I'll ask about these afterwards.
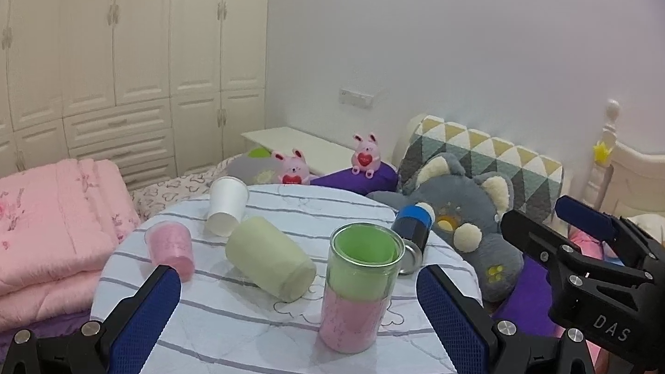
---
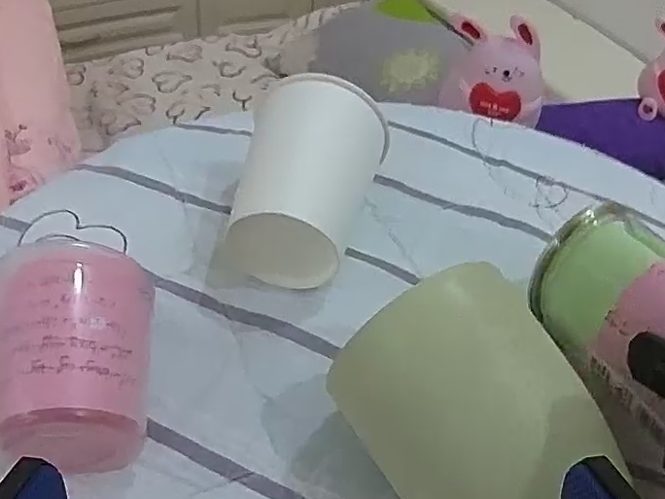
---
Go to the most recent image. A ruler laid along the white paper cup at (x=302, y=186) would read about 10.6cm.
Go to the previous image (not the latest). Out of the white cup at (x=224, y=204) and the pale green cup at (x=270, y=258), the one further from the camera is the white cup.
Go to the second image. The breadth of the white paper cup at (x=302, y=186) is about 5.9cm.
